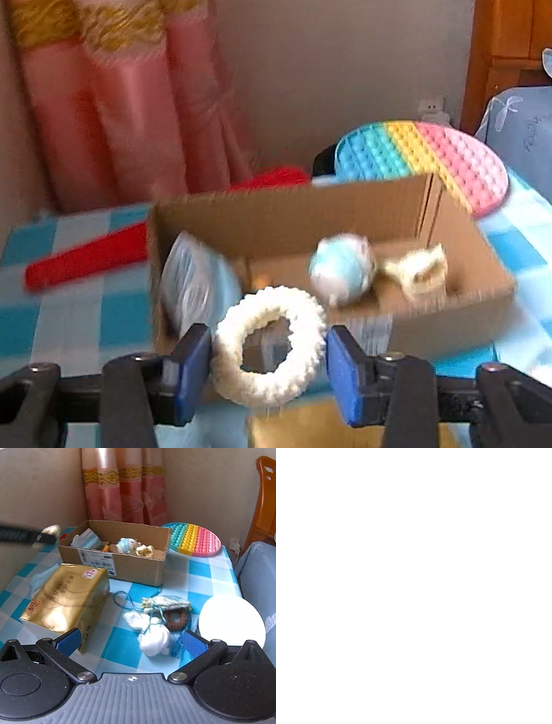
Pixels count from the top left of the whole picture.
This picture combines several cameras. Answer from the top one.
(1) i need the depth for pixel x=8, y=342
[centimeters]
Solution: The camera depth at pixel x=8, y=342 is 32.1 cm.
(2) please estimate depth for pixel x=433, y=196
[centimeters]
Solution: Pixel x=433, y=196 lies at roughly 36.5 cm from the camera.
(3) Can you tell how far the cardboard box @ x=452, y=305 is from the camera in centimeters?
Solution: The camera sees the cardboard box @ x=452, y=305 at a depth of 26.2 cm.
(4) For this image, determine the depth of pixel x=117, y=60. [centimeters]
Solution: Pixel x=117, y=60 is at a depth of 43.0 cm.
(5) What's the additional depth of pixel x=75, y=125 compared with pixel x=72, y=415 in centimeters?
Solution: In this image, pixel x=75, y=125 is behind pixel x=72, y=415 by roughly 44.1 cm.
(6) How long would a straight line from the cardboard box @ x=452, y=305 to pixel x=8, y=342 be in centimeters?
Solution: In the real scene, the cardboard box @ x=452, y=305 and pixel x=8, y=342 are separated by 32.4 cm, point to point.
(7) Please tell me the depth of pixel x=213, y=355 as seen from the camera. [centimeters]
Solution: In this image, the depth of pixel x=213, y=355 is roughly 13.9 cm.
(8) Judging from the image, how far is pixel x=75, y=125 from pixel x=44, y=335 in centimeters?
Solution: Taking depth into account, pixel x=75, y=125 and pixel x=44, y=335 are 29.7 cm apart.
